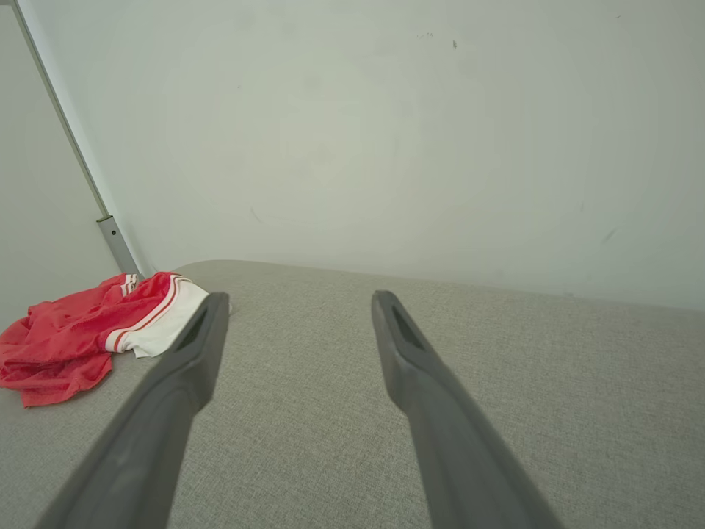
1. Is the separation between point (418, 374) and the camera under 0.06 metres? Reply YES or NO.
NO
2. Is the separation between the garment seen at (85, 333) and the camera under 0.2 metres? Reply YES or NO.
NO
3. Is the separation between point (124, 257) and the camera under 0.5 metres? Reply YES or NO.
NO
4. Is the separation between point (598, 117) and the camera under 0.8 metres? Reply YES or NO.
YES
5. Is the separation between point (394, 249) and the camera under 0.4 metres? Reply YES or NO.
NO
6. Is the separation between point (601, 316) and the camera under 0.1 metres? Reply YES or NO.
NO
